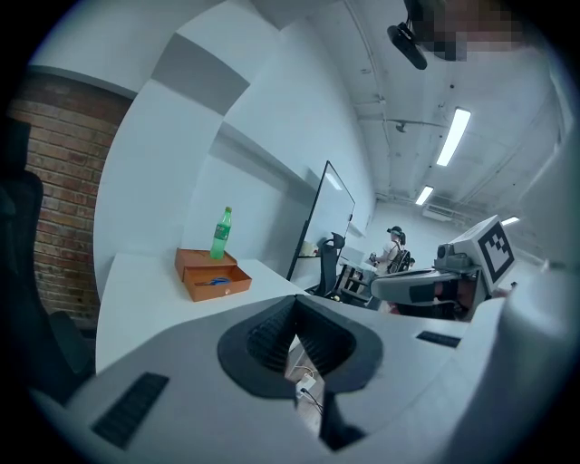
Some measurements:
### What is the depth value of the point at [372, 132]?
1931 mm

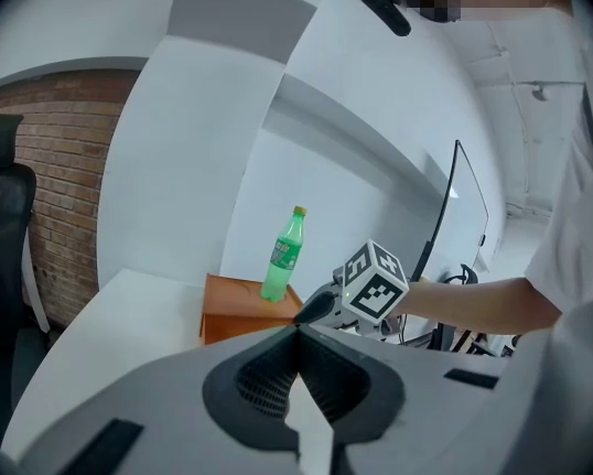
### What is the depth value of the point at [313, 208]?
731 mm

